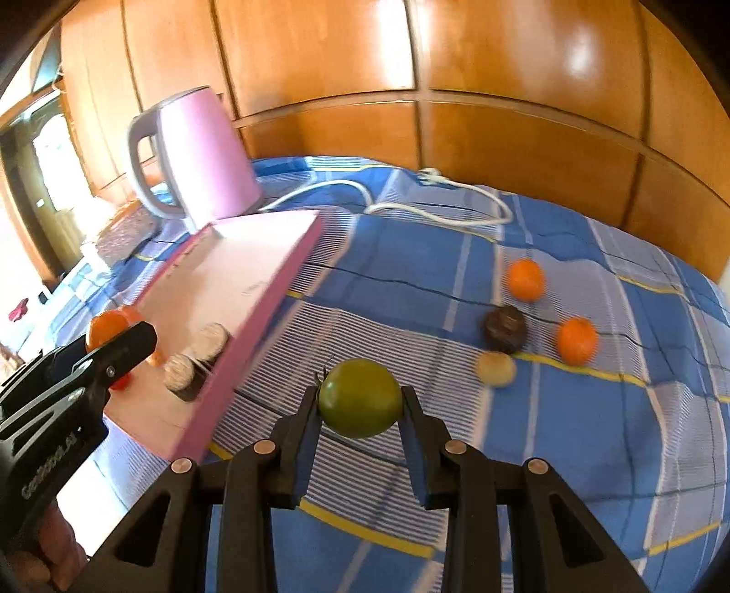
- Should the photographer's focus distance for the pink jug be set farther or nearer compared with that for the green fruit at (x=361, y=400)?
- farther
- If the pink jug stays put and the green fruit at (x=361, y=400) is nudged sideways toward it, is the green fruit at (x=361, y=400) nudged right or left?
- left
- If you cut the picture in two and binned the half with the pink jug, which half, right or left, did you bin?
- left
